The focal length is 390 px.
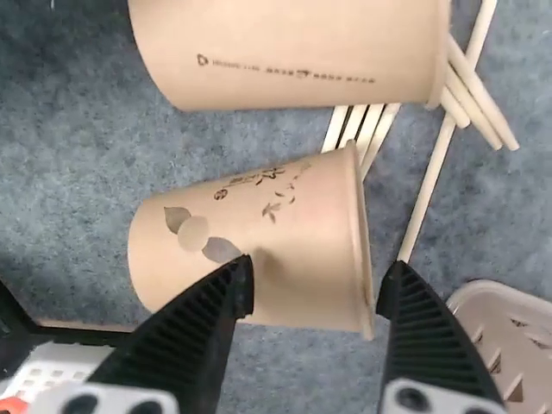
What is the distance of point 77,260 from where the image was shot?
197 millimetres

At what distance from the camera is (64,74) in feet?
0.543

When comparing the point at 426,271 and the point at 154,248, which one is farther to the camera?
the point at 426,271

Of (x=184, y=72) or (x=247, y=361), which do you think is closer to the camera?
(x=184, y=72)

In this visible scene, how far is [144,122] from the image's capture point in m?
0.174

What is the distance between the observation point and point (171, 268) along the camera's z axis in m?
0.164

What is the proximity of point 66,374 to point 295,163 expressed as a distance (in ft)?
0.521

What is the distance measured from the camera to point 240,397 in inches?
9.18

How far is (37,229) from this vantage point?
189 millimetres

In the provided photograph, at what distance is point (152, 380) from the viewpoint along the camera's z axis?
8.0cm

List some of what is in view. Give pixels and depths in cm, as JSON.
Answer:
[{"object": "paper cup", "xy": [268, 234], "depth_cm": 14.3}]

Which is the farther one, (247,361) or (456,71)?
(247,361)

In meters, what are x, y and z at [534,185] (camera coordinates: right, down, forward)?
(0.125, -0.011, 0.196)

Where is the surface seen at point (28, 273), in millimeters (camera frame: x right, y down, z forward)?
(-129, 34, 197)

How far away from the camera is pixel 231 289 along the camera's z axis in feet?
0.370

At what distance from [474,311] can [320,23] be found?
0.554 feet

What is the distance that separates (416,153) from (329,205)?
0.075 metres

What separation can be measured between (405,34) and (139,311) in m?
0.183
